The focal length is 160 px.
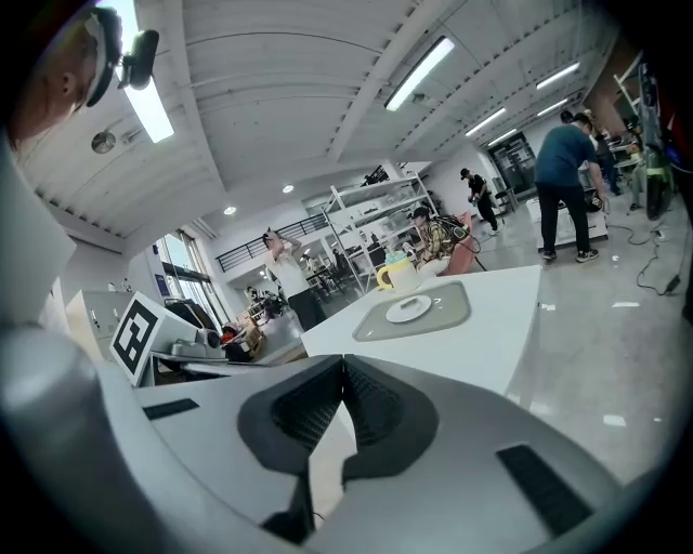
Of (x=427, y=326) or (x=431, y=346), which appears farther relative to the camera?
(x=427, y=326)

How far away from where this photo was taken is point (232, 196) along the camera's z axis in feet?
6.61

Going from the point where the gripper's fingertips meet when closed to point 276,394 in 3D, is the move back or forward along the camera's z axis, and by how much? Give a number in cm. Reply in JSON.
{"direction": "back", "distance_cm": 4.6}

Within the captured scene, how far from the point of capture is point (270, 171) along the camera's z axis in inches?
89.80

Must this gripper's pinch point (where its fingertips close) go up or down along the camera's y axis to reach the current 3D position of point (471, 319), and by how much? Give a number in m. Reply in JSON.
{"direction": "down", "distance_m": 0.053}

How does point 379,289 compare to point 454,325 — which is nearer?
point 454,325

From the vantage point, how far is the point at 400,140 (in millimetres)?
3032

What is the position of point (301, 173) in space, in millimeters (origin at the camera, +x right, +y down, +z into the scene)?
(-750, -1717, 2502)

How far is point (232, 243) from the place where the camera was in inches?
225.09

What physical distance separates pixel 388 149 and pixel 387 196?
5.427 ft

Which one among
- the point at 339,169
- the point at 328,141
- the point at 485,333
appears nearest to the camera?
the point at 485,333

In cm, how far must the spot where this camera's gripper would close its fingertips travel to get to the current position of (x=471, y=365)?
26.5

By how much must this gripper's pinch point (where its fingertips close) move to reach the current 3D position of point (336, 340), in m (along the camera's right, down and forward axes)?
(-0.027, 0.193, 0.469)

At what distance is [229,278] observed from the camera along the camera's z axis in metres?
5.69

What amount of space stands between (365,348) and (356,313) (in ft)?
1.03

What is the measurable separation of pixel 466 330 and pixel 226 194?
2918 millimetres

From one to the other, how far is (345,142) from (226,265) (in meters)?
6.15

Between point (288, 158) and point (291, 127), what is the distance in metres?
0.64

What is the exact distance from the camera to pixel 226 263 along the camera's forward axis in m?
5.69

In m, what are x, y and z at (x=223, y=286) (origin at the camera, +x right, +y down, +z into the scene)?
(-4.820, 0.502, 5.600)

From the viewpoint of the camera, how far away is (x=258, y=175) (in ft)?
7.19

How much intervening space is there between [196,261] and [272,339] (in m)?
5.00

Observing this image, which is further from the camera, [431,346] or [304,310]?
[304,310]

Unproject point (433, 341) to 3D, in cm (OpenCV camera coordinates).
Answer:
(19.7, 15.1, 32.3)

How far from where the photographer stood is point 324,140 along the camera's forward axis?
2.23 metres

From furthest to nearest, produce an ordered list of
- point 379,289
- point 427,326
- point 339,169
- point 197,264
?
1. point 197,264
2. point 339,169
3. point 379,289
4. point 427,326

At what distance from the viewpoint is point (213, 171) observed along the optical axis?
58.01 inches
